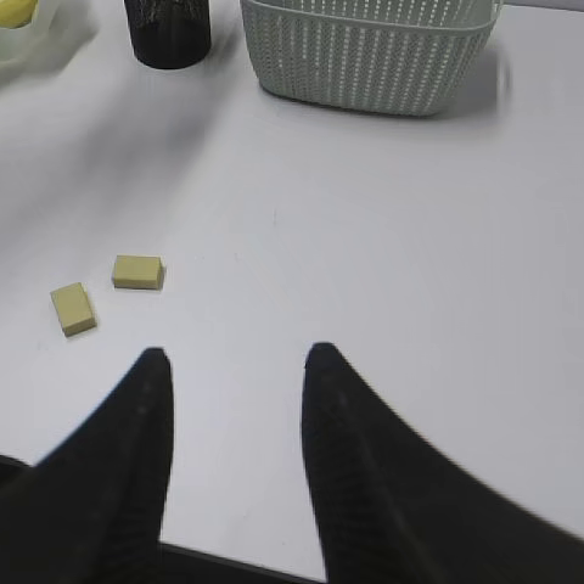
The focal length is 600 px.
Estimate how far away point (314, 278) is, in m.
0.404
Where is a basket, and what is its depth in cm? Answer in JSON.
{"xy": [398, 57], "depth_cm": 45.1}
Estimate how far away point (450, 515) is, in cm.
6.7
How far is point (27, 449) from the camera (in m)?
0.338
